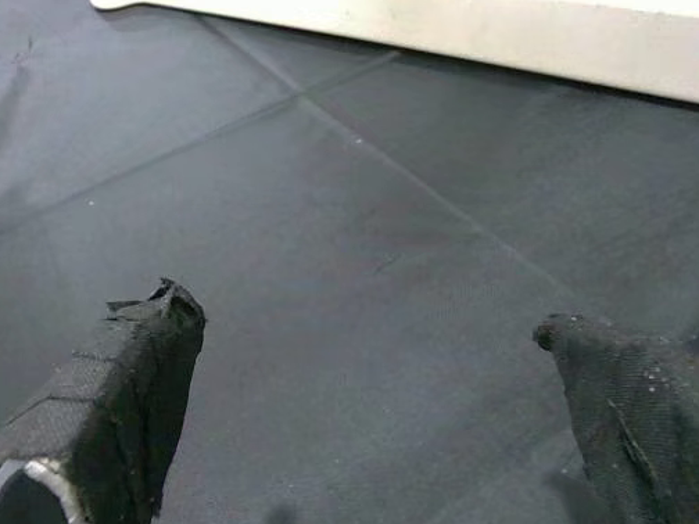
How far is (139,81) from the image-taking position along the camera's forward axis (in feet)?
1.124

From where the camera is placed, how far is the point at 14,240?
10.06 inches

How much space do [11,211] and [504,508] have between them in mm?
258

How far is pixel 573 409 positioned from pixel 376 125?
0.198 meters

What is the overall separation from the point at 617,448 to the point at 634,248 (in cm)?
13.0

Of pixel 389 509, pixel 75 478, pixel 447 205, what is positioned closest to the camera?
pixel 75 478

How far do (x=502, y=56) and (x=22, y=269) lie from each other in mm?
241

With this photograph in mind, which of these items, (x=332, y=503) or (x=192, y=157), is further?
(x=192, y=157)

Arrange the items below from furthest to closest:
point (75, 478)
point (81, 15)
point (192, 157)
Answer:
1. point (81, 15)
2. point (192, 157)
3. point (75, 478)

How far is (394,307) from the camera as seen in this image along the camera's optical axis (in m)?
0.195

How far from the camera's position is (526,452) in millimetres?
152

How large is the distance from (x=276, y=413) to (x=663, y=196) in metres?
0.159

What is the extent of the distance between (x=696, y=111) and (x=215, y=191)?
21.1 centimetres

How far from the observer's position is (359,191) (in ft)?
0.786

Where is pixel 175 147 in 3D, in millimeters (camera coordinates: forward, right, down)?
(287, -90, -59)

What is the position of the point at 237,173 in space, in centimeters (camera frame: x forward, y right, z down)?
(26.3, -5.3, -4.2)

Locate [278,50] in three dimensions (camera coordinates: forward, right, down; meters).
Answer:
(0.338, -0.044, -0.129)

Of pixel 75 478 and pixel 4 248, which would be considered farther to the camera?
pixel 4 248

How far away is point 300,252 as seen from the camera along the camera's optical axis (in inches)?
8.69

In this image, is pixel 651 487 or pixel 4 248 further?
pixel 4 248

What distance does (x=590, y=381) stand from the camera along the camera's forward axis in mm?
91

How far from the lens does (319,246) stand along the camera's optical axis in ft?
0.726

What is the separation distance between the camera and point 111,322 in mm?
86
